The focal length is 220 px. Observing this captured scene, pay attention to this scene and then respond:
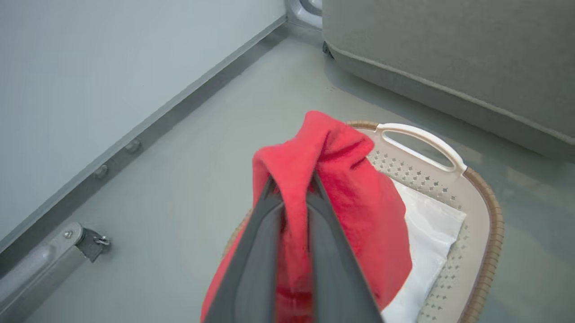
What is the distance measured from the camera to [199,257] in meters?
0.435

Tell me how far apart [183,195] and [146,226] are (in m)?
0.106

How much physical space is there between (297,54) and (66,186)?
69.3 centimetres

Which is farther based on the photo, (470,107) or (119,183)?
(119,183)

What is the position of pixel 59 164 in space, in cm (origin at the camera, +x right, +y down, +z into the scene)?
(-47.9, -1.3, 42.9)

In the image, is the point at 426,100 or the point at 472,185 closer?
the point at 472,185

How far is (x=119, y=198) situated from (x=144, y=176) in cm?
8.1

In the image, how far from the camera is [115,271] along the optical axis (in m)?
0.450

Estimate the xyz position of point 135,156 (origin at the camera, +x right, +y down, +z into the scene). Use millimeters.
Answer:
(-421, -39, 589)

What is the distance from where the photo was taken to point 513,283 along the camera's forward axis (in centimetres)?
32.3

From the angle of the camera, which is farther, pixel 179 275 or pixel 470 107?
pixel 179 275

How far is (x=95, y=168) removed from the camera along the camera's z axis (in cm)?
48.8

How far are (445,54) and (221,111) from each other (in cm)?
52.2

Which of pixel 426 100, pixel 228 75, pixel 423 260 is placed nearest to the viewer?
pixel 423 260

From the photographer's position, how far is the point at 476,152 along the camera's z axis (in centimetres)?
43.0

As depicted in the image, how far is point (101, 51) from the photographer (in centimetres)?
38.8

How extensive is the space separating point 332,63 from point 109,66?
535mm

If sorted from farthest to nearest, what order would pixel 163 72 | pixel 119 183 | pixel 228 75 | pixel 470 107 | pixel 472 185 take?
pixel 228 75 → pixel 119 183 → pixel 163 72 → pixel 470 107 → pixel 472 185

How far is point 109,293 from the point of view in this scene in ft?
1.412

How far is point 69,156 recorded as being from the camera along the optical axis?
0.438 metres

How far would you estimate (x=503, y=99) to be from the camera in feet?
1.040

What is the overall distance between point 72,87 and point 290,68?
1.678 feet

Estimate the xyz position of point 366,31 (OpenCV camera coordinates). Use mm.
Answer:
(140, -252, 388)
